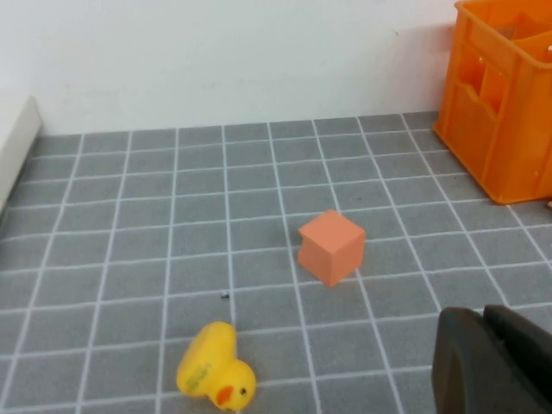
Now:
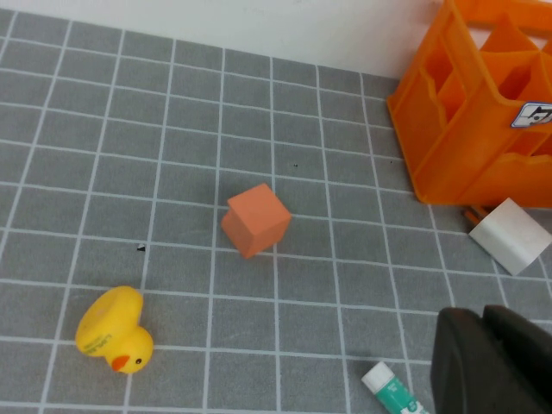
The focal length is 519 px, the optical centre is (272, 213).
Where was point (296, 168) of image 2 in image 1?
[360, 201]
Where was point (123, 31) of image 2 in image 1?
[177, 129]
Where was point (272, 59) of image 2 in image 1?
[313, 121]
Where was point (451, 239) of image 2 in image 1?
[543, 231]
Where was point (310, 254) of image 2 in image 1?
[396, 271]
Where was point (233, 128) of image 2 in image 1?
[290, 181]
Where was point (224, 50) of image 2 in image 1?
[268, 123]
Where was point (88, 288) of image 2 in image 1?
[181, 340]
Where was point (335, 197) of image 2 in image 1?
[407, 217]
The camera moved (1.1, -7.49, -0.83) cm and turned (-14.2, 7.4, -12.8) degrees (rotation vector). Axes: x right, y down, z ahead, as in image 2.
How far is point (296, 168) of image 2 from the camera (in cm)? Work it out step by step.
Match in image 1: (360, 201)
Lens distortion: small
Without the rotation = (360, 201) rotated by (14.2, -7.4, 12.8) degrees = (309, 84)
Shift in y = 84 - 168 = -84 px
Pixels from centre = 84 - 213 = -129 px
Depth = (focal length · move down - pixels from centre · move ahead) / shift = (519 · (-7.49) - (-129) · (-0.83)) / (-84) = (-3887.31 - 107.07) / (-84) = -3994.38 / (-84) = 47.6 cm
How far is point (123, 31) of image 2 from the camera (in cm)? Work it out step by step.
Match in image 1: (177, 129)
Lens distortion: small
Without the rotation = (177, 129) rotated by (14.2, -7.4, 12.8) degrees = (134, -46)
Shift in y = -46 - 31 = -77 px
Pixels from centre = -46 - 213 = -259 px
Depth = (focal length · move down - pixels from centre · move ahead) / shift = (519 · (-7.49) - (-259) · (-0.83)) / (-77) = (-3887.31 - 214.97) / (-77) = -4102.28 / (-77) = 53.3 cm
